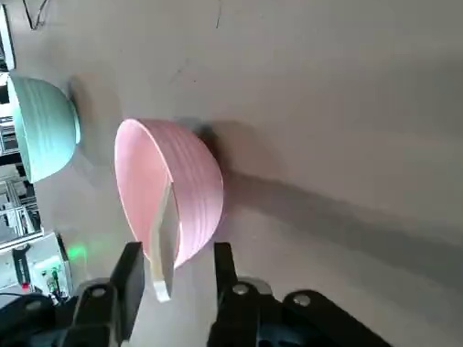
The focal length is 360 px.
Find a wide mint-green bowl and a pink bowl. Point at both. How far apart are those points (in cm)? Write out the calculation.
Wide mint-green bowl: at (46, 119), depth ≈ 57.9 cm
Pink bowl: at (177, 163), depth ≈ 23.3 cm
Offset across the image ≈ 24.0 cm
Depth offset = 57.9 - 23.3 = 34.6 cm
Total distance = sqrt(offset across the image^2 + depth offset^2) = sqrt(24.0^2 + 34.6^2) = 42.1 cm
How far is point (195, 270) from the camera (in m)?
0.354
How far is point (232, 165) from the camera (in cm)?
26.4
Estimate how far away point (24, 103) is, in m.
0.565
